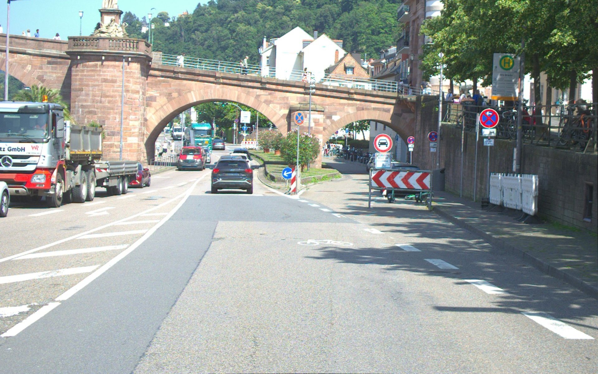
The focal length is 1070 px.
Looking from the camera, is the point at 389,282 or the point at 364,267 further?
the point at 364,267

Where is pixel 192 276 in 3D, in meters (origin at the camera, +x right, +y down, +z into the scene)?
(-1.30, 1.15, 13.28)

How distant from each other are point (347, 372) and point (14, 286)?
572 cm

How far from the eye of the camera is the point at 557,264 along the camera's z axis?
14385mm

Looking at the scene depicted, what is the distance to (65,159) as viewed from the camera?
31.4m

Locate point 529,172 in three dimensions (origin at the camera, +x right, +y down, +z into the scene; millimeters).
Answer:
(5900, -261, 27143)

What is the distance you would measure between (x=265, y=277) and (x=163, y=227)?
8458 mm

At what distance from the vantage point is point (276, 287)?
1215cm

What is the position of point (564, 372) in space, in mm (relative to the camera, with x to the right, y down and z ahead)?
(1876, 1316, 7483)

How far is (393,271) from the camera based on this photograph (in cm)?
1403

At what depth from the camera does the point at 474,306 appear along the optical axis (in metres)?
10.7

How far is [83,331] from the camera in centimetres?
902

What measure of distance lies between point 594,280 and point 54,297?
19.9 feet

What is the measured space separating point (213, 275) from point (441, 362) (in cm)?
580

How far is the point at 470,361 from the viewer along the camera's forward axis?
7888 millimetres

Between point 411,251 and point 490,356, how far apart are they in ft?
29.1

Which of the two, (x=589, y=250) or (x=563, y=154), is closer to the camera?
(x=589, y=250)

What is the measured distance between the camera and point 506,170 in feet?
101

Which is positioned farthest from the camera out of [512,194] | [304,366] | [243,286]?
[512,194]

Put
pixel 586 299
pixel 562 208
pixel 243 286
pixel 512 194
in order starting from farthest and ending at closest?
1. pixel 512 194
2. pixel 562 208
3. pixel 243 286
4. pixel 586 299

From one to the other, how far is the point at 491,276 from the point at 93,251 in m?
6.26

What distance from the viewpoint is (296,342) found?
8490mm

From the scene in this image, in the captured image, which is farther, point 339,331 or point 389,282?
point 389,282
